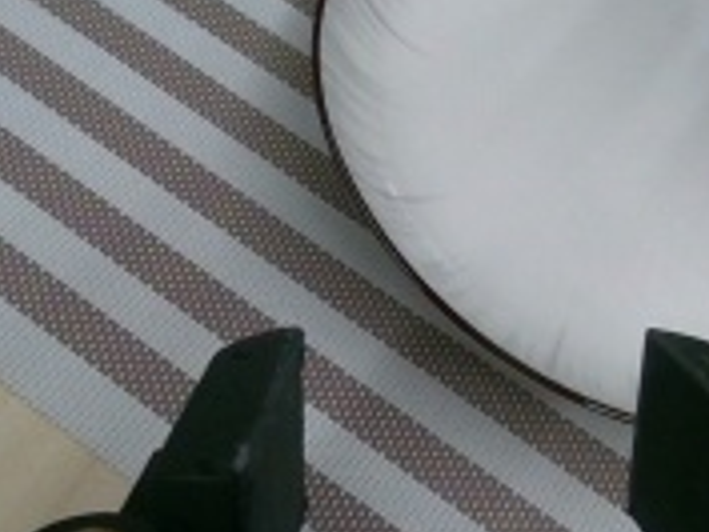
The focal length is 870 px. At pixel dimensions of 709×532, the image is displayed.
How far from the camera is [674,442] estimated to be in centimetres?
9.2

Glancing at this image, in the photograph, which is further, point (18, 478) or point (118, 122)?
point (118, 122)

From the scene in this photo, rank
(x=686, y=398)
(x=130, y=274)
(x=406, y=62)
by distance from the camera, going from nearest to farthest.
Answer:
(x=686, y=398), (x=130, y=274), (x=406, y=62)

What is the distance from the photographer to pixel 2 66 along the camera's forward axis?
23.3 centimetres

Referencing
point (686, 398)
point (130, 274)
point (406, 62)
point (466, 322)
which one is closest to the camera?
point (686, 398)

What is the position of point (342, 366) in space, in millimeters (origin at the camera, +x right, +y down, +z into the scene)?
(-3, 24, 203)

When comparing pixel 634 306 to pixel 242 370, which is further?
pixel 634 306

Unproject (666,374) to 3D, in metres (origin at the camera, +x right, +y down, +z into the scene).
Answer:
(0.035, 0.012, 0.094)

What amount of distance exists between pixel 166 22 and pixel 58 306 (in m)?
0.088

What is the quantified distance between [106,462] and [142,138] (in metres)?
0.084

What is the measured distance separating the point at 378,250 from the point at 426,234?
1.5cm

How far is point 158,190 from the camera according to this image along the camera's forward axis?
0.723 ft

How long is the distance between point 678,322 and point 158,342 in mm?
126

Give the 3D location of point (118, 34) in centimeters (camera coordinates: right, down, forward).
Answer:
(-6.3, -6.2, 24.2)

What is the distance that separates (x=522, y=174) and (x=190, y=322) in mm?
93

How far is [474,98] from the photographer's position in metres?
0.238

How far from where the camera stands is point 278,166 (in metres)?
0.227

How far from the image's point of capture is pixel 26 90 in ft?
0.756

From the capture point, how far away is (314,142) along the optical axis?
23.3cm

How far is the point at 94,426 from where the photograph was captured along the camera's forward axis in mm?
191

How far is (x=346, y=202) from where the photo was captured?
0.740ft

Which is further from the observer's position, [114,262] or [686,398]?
[114,262]

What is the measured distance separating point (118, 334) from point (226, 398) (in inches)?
4.83
